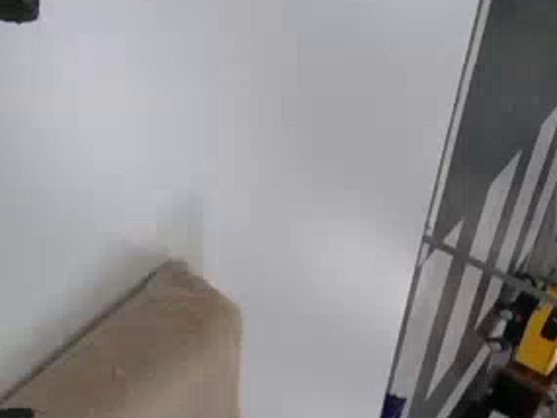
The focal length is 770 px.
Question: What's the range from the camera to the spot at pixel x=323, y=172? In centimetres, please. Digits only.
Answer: 50.7

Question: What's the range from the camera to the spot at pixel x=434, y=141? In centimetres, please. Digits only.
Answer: 66.7

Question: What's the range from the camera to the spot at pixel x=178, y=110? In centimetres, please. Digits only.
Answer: 35.0

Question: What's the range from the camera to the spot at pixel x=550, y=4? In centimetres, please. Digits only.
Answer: 417.2

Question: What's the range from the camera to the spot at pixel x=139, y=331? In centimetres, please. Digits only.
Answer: 37.2

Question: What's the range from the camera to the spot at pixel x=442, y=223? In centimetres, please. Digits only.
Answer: 428.8

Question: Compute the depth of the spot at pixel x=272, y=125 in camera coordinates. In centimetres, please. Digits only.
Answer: 42.6

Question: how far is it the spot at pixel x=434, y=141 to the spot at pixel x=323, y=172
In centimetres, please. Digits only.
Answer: 19.6

